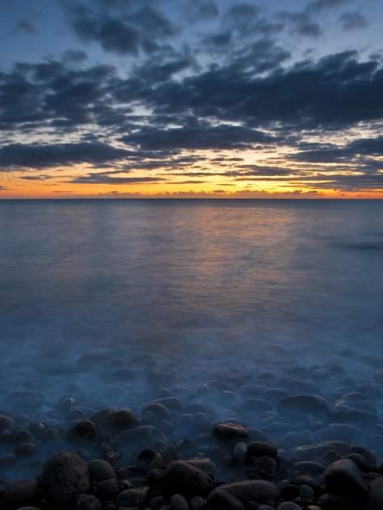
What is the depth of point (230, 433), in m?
4.129
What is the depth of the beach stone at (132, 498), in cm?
319.5
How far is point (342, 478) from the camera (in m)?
3.168
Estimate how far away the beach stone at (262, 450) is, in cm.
377.1
